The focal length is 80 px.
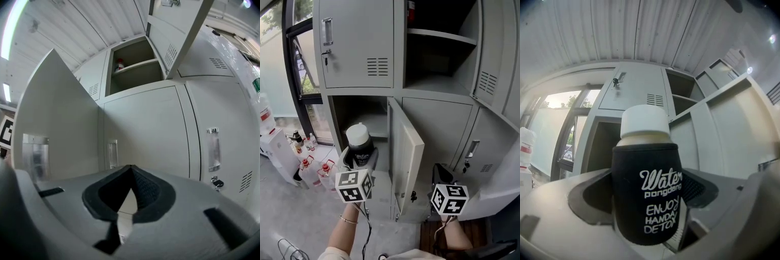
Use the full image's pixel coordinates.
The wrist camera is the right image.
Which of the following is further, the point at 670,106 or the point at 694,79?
the point at 694,79

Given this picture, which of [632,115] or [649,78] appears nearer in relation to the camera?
[632,115]

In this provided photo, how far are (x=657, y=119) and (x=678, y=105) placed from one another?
0.430 m

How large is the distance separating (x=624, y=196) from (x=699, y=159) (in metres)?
0.147

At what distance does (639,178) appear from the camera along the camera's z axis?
7.3 centimetres

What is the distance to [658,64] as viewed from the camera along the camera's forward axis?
1176 mm

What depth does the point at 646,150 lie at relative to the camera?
0.082 metres

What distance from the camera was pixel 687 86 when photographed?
0.556 m

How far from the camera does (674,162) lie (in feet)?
0.293

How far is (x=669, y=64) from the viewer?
122.7 centimetres

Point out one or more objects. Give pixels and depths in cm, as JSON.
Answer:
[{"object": "cup", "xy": [647, 192], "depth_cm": 6.8}]

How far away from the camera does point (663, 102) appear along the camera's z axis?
0.981ft

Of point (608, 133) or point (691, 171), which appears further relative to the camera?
point (608, 133)

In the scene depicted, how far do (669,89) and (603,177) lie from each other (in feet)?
1.311

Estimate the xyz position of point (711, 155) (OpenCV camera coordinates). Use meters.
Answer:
(0.113, 0.047, 0.117)

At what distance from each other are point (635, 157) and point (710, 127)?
148 mm

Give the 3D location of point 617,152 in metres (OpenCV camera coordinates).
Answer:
(-0.041, 0.029, 0.090)

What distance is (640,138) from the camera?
9.5 centimetres
